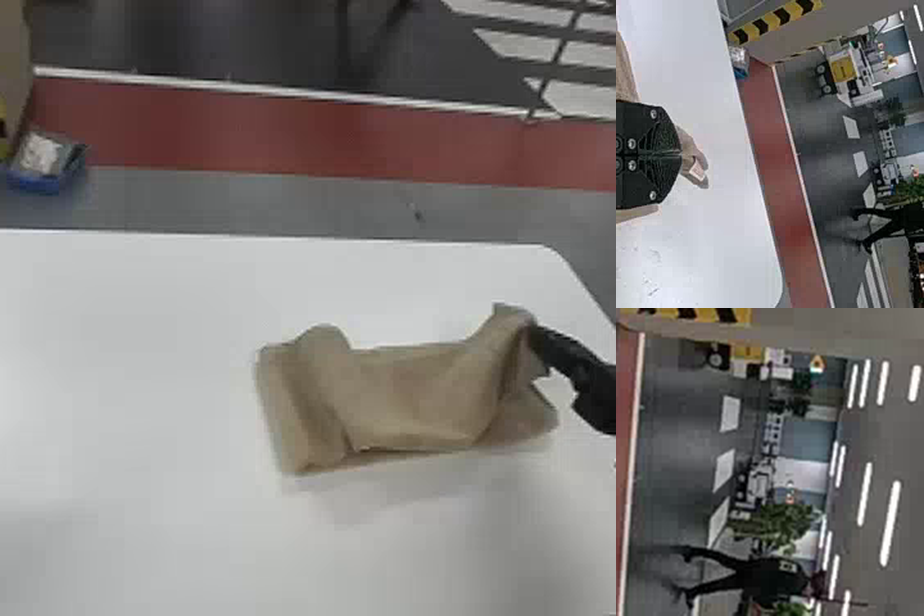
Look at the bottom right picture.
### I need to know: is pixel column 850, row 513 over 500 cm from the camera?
yes

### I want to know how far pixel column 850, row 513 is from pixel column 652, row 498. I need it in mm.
5919 mm

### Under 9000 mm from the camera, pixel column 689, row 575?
yes

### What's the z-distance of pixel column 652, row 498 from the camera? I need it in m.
3.897 m

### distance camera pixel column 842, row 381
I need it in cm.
961.7 cm

